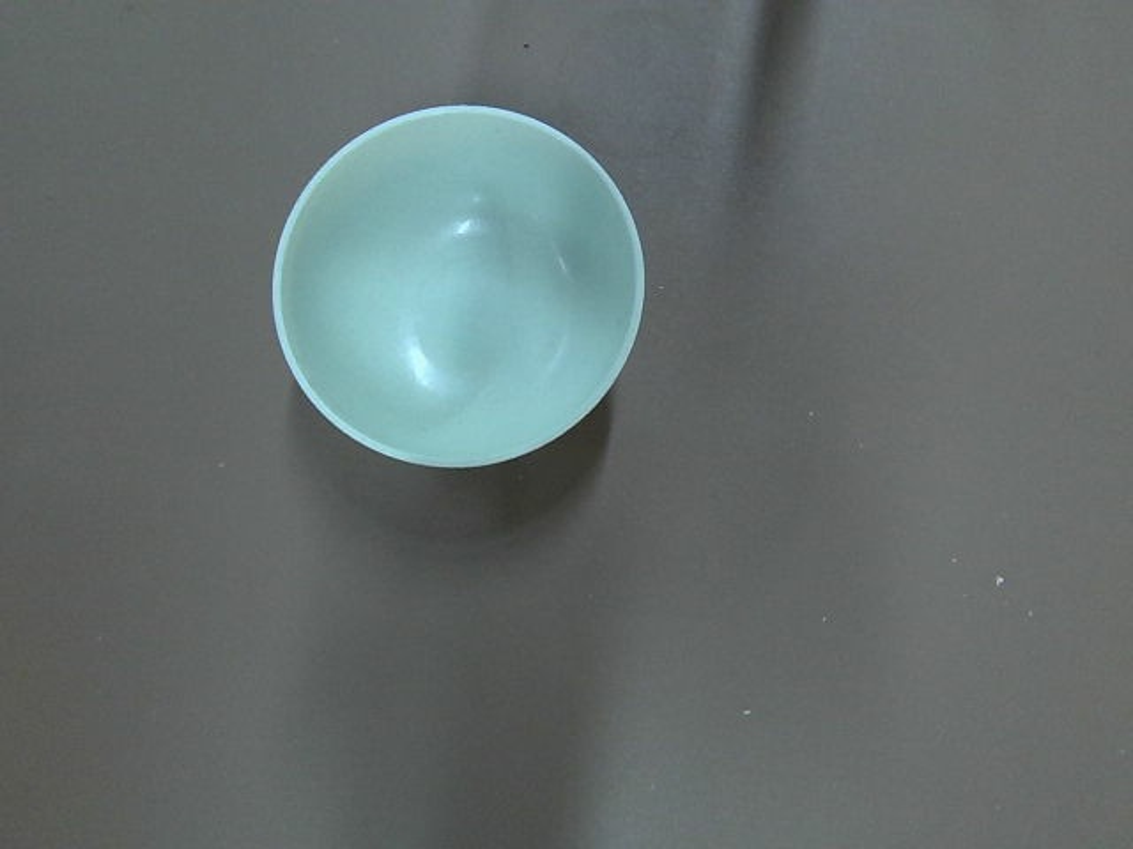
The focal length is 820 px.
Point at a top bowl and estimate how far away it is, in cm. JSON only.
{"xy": [457, 292], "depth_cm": 35.1}
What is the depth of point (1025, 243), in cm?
34.9
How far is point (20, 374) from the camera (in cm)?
35.5
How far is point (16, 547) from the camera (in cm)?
34.6
